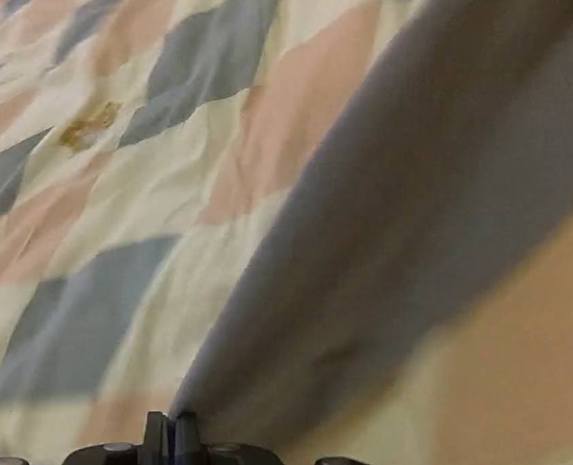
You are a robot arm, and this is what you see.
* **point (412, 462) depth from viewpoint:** 190 mm
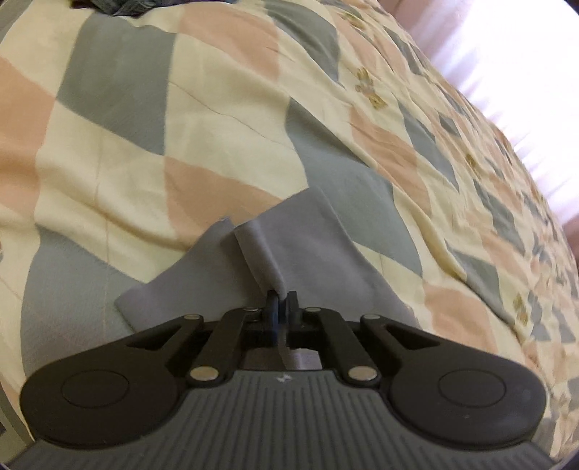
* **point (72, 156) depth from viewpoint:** 149 mm
